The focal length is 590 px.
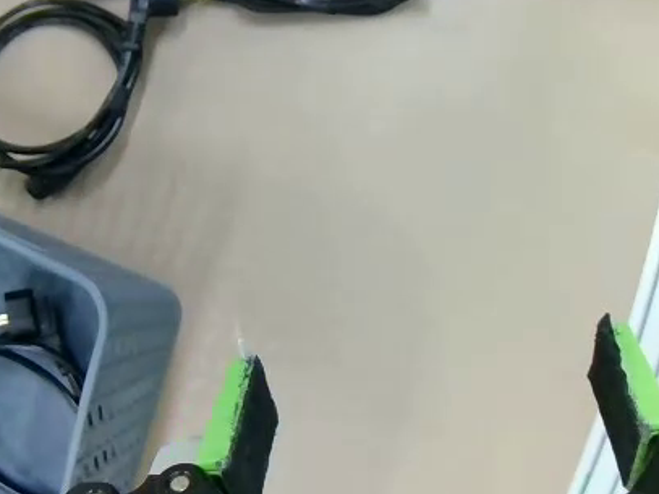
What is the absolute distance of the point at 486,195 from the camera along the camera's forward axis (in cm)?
36.4

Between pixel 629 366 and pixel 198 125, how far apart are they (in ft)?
1.089

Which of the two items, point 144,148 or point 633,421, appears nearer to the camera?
point 633,421

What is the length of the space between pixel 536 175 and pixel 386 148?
0.099 meters

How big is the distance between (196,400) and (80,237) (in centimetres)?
14.2

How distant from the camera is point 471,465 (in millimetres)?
359

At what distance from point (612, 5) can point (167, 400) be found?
41.5cm

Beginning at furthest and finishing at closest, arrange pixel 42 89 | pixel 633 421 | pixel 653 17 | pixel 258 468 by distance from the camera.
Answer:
pixel 42 89 > pixel 653 17 > pixel 258 468 > pixel 633 421

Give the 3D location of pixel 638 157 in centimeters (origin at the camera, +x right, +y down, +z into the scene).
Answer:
(20.7, -5.8, 35.3)

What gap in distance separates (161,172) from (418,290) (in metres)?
0.190

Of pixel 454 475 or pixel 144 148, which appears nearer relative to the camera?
pixel 454 475

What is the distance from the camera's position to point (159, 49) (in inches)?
15.47

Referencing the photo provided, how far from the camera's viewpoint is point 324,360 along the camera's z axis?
372 millimetres

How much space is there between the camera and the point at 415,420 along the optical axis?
36.4cm

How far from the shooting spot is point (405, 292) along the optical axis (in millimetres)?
368

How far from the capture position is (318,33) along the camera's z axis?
1.247 feet

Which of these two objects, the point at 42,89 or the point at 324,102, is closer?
the point at 324,102

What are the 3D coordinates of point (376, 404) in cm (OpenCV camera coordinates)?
(3.0, 10.1, 36.7)

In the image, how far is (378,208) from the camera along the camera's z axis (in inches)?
14.63

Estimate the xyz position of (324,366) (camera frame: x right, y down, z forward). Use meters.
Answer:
(-0.003, 0.077, 0.372)

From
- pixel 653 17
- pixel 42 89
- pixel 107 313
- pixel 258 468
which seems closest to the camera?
pixel 258 468

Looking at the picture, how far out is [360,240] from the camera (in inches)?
14.66

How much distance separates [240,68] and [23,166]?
16.8 cm
